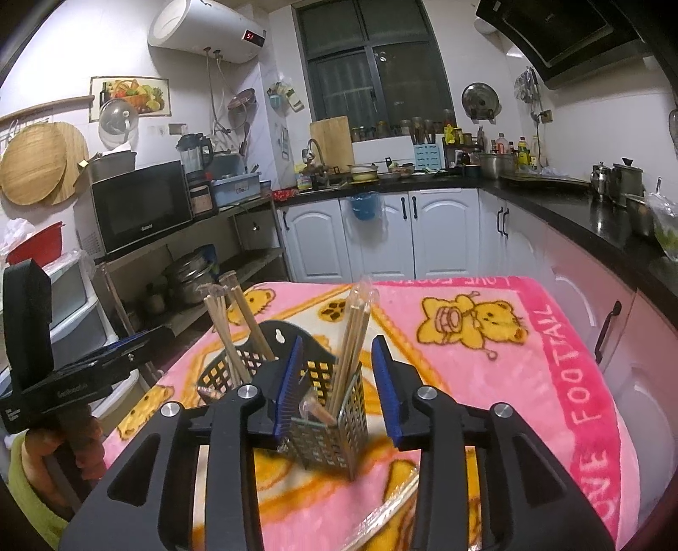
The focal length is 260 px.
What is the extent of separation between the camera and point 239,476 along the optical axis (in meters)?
0.046

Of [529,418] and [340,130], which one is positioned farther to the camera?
[340,130]

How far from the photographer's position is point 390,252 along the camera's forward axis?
5.160 ft

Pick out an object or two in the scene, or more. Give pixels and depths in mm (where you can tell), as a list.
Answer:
- caddy (331, 407)
- microwave (140, 207): 722 mm

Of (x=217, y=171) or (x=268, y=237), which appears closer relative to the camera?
(x=217, y=171)

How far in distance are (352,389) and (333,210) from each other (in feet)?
4.700

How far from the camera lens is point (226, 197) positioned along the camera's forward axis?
1.290 meters

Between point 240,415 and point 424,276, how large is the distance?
162.7cm

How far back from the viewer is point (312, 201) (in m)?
1.566

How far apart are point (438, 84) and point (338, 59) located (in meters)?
0.898

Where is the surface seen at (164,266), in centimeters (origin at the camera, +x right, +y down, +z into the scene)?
(-94.6, -6.8, 120.7)

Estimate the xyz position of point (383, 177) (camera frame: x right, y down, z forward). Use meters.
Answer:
(0.312, -0.668, 1.615)

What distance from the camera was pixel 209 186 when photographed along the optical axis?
110.2cm

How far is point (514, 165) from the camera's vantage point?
3.711ft

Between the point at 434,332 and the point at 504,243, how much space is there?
783 millimetres

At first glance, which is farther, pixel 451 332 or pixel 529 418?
pixel 451 332

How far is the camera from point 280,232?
5.570ft

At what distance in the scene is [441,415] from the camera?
0.067 meters
